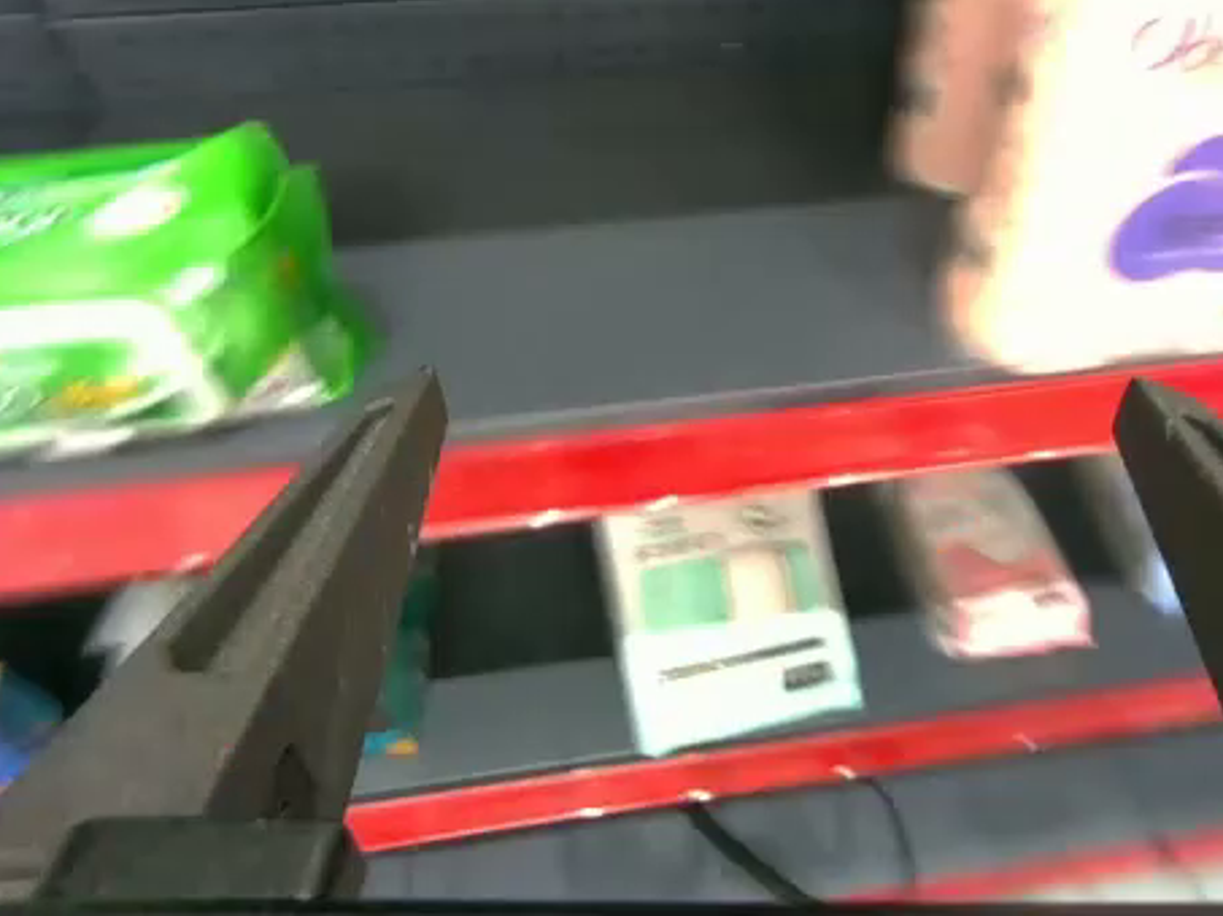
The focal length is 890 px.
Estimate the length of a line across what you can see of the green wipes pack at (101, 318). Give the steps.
Real span ≈ 11.0 cm
Edges: (81, 153), (116, 442)
Apparent span = √((116 − 81)² + (442 − 153)²) = 291 px
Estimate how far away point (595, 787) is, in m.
0.659
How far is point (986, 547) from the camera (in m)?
0.757
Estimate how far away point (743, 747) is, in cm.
66.8
